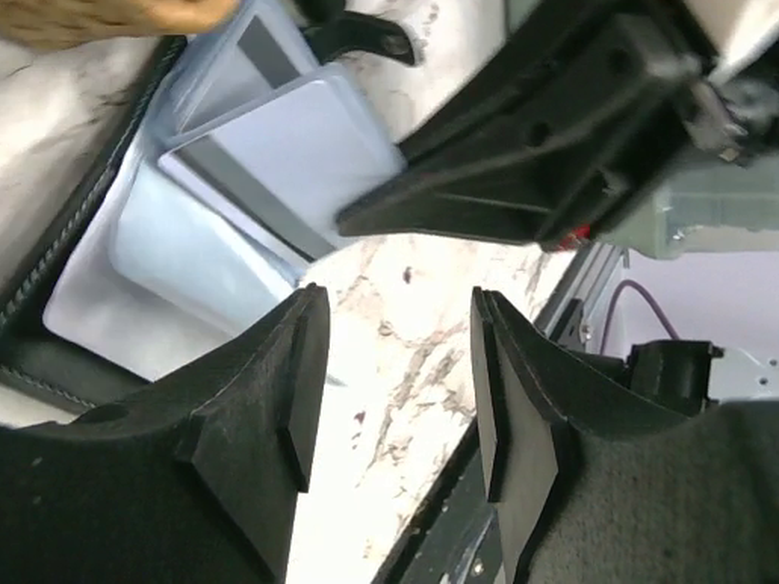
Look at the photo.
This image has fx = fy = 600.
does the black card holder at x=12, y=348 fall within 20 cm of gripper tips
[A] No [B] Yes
[B] Yes
